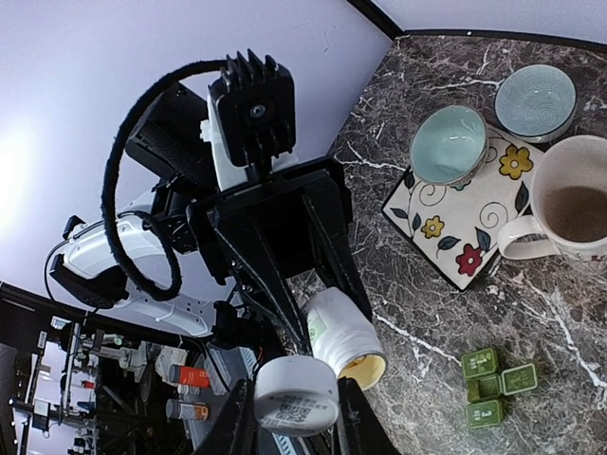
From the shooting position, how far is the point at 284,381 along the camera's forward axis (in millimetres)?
78

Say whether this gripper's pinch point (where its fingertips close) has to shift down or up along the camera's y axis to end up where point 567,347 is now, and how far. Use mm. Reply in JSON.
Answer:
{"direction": "down", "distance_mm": 72}

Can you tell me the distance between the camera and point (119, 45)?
0.51 m

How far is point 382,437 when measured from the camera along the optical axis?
0.06m

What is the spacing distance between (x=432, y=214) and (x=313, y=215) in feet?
1.07

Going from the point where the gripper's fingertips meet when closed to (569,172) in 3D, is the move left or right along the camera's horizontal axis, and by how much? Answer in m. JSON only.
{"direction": "right", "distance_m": 0.243}

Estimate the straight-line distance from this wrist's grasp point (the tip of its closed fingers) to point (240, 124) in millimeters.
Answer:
110

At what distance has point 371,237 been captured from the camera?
1.754ft

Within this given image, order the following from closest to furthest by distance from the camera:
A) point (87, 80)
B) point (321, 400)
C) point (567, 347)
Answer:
1. point (321, 400)
2. point (567, 347)
3. point (87, 80)

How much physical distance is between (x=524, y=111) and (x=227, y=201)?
38.5 cm

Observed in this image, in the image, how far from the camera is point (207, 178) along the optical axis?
9.61 inches

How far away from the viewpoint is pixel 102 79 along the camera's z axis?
0.53 metres

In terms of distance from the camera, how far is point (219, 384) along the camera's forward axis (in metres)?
0.73

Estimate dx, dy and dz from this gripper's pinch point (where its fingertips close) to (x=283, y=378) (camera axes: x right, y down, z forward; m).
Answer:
(-0.003, -0.013, -0.015)

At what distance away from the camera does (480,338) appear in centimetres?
32.7

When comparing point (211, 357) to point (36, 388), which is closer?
point (211, 357)

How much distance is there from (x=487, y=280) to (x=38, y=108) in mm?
836

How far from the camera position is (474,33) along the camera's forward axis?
1.521ft

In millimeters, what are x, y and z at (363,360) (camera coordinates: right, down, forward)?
(26, 50, 114)

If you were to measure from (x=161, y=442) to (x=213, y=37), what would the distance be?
338.7cm

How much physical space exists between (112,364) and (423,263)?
3581mm

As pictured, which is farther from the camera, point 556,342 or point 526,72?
point 526,72

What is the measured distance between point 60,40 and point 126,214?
0.48 meters

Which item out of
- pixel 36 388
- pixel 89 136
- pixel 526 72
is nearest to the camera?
pixel 526 72

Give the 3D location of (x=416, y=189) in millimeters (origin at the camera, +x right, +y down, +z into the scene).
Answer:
(187, -60, 472)

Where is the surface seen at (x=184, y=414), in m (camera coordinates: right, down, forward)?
(-0.284, 0.482, 0.713)

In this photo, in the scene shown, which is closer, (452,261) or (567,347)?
(567,347)
